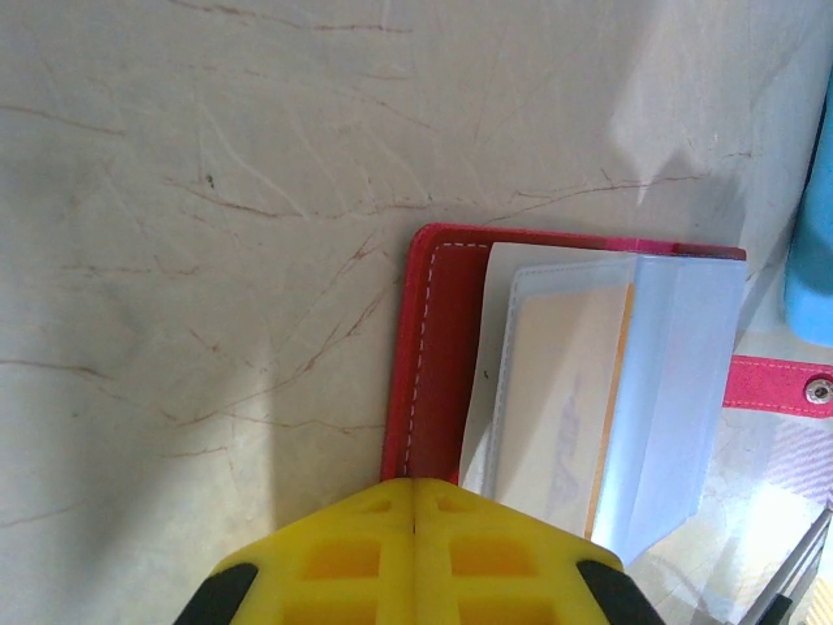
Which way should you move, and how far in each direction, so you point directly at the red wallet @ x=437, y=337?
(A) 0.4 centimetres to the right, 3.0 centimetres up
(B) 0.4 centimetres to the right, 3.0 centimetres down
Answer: (A) 0.4 centimetres to the right, 3.0 centimetres up
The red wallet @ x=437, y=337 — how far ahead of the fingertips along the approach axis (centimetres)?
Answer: 0.9 centimetres
